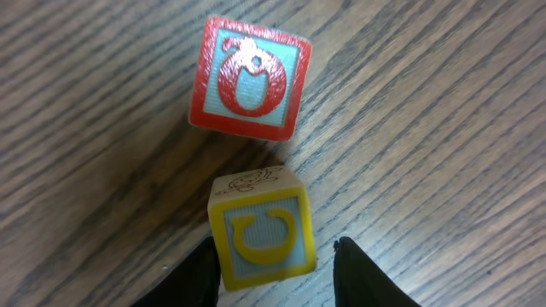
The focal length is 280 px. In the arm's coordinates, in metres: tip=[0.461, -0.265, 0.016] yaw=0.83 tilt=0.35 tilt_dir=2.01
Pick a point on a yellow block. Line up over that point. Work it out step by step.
Yellow block: pixel (262, 234)
Where the gripper would land: (271, 252)
Error right in the picture: about -0.005 m
Error up in the picture: about 0.012 m
Picture right, in the arm's axes = (cos(yaw), sin(yaw)) = (cos(0.83), sin(0.83)) = (0.675, 0.738)
Picture up, in the arm's axes = (-sin(yaw), cos(yaw)) = (-0.738, 0.675)
Move = error right * picture right + error up * picture up = -0.005 * (0.675, 0.738) + 0.012 * (-0.738, 0.675) = (-0.012, 0.004) m
New position = tip + move = (0.461, -0.265) + (-0.012, 0.004) = (0.449, -0.261) m
Length of the move = sqrt((-0.012)^2 + 0.004^2) = 0.013 m
Lined up before moving (within 0.02 m)? 0.013 < 0.02, so yes
